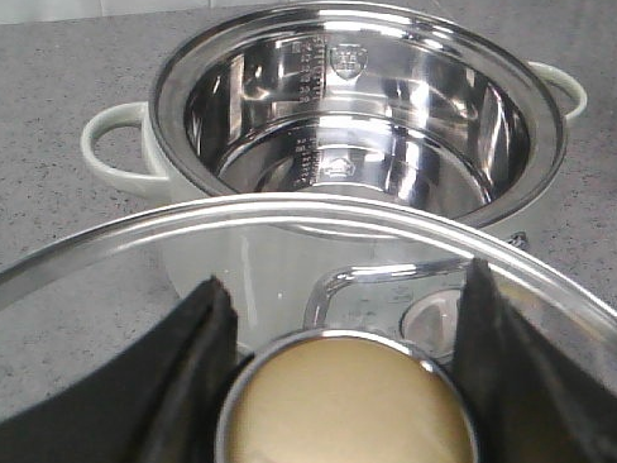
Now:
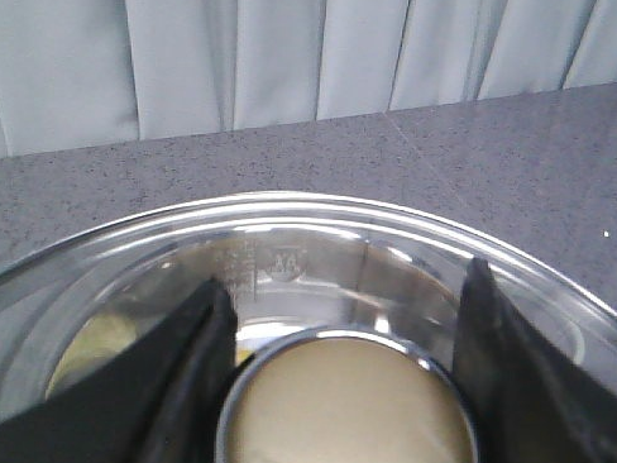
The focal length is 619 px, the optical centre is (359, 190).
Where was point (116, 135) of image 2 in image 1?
[191, 1]
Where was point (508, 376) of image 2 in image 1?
on the gripper
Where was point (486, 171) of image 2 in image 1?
[516, 37]
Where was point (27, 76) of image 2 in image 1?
out of view
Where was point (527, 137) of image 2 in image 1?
[557, 12]
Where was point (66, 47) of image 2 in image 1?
out of view
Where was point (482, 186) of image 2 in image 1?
[512, 48]
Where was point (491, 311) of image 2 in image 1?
on the gripper
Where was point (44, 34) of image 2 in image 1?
out of view
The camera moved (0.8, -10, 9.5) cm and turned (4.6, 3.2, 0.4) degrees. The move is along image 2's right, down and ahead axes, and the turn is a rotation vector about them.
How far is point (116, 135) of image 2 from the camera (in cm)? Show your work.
Same point in image 1: (191, 1)
Lens distortion: small
Without the rotation = (191, 1) rotated by (-4.6, -3.2, -0.4) degrees = (156, 53)
Shift in y = 53 − 135 = -82 px
Pixels from centre = 53 − 190 = -137 px
Depth = (focal length × move down − pixels from centre × move ahead) / shift = (619 × (-10) − (-137) × 9.5) / (-82) = (-6190 − (-1301.5)) / (-82) = -4888.5 / (-82) = 59.6 cm
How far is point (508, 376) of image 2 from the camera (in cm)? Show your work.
Same point in image 1: it moves with the camera, so can't triangulate
Depth ≈ 9.7 cm
